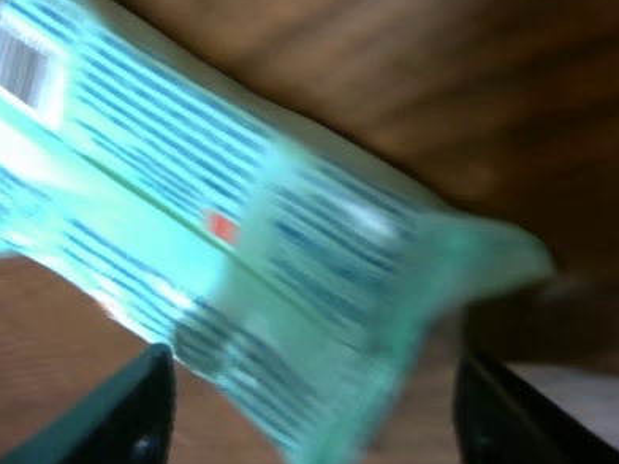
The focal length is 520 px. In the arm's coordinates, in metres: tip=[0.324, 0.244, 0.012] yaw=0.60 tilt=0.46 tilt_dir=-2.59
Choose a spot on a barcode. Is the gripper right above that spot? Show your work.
Barcode: pixel (16, 60)
Going straight down, the gripper lands at: (336, 337)
Offset right in the image: about -0.080 m
Offset up in the image: about 0.049 m
Image right, in the arm's axes = (cos(yaw), sin(yaw)) = (cos(0.60), sin(0.60)) = (0.825, 0.565)
Image up, in the arm's axes = (-sin(yaw), cos(yaw)) = (-0.565, 0.825)
Move = offset right * image right + offset up * image up = -0.080 * (0.825, 0.565) + 0.049 * (-0.565, 0.825) = (-0.094, -0.005) m
Goal = tip + move = (0.324, 0.244) + (-0.094, -0.005) = (0.230, 0.239) m
Distance to move = sqrt((-0.094)^2 + (-0.005)^2) = 0.094 m
Lined up (within 0.02 m)? 0.094 >= 0.02, so no
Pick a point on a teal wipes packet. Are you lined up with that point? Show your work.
Teal wipes packet: pixel (250, 241)
Going straight down, the gripper lands at: (336, 337)
Offset right in the image: about -0.018 m
Offset up in the image: about 0.017 m
Image right, in the arm's axes = (cos(yaw), sin(yaw)) = (cos(0.60), sin(0.60)) = (0.825, 0.565)
Image up, in the arm's axes = (-sin(yaw), cos(yaw)) = (-0.565, 0.825)
Move = offset right * image right + offset up * image up = -0.018 * (0.825, 0.565) + 0.017 * (-0.565, 0.825) = (-0.024, 0.004) m
Goal = tip + move = (0.324, 0.244) + (-0.024, 0.004) = (0.300, 0.248) m
Distance to move = sqrt((-0.024)^2 + 0.004^2) = 0.024 m
Lined up (within 0.02 m)? 0.024 >= 0.02, so no
